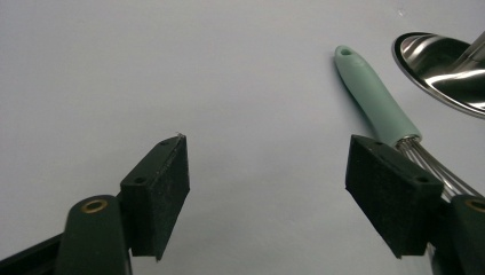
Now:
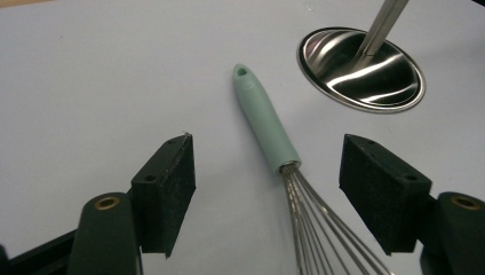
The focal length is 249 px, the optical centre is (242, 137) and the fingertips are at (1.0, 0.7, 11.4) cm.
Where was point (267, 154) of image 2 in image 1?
[377, 127]
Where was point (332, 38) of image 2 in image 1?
[429, 39]
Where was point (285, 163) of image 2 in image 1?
[404, 136]
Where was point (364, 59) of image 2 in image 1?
[468, 62]
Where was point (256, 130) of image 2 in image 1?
[366, 104]
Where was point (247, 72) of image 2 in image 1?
[352, 53]
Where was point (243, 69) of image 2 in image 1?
[346, 50]
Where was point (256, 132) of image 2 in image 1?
[365, 106]
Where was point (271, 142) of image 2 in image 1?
[386, 116]
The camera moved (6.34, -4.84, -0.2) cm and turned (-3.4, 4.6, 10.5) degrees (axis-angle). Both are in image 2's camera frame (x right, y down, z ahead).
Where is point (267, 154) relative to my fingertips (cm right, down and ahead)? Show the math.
In image 1: (377, 127)
Lens distortion: small
With the camera's turn undone = (377, 127) rotated by (3.4, -4.6, -10.5) degrees = (348, 91)
Disparity in x = 348 - 267 = 81 px
Pixels from centre = 348 - 242 = 106 px
Depth = (focal length × move right - pixels from centre × move ahead) / disparity = (249 × 6.34 - 106 × (-0.2)) / 81 = (1578.66 - (-21.2)) / 81 = 1599.86 / 81 = 19.8 cm
Right of the camera = (x - centre x) × depth / focal length = (267 - 242) × 19.8 / 249 = 2.0 cm
Down from the camera = (y - centre y) × depth / focal length = (154 - 137) × 19.8 / 249 = 1.4 cm
From the fingertips = (right, down, depth) - fingertips = (2.0, 1.4, 19.8) - (1.0, 0.7, 11.4) = (1.0, 0.7, 8.4) cm
Between the fingers? no
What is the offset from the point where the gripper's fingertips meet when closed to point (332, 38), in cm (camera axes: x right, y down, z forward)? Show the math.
In image 1: (429, 39)
Lens distortion: small
With the camera's turn undone = (429, 39) rotated by (3.4, -4.6, -10.5) degrees = (383, -3)
Disparity in x = 383 - 332 = 51 px
Pixels from centre = 383 - 242 = 141 px
Depth = (focal length × move right - pixels from centre × move ahead) / disparity = (249 × 6.34 - 141 × (-0.2)) / 51 = (1578.66 - (-28.2)) / 51 = 1606.86 / 51 = 31.5 cm
Right of the camera = (x - centre x) × depth / focal length = (332 - 242) × 31.5 / 249 = 11.4 cm
Down from the camera = (y - centre y) × depth / focal length = (38 - 137) × 31.5 / 249 = -12.5 cm
From the fingertips = (right, down, depth) - fingertips = (11.4, -12.5, 31.5) - (1.0, 0.7, 11.4) = (10.4, -13.2, 20.1) cm
Between the fingers? no
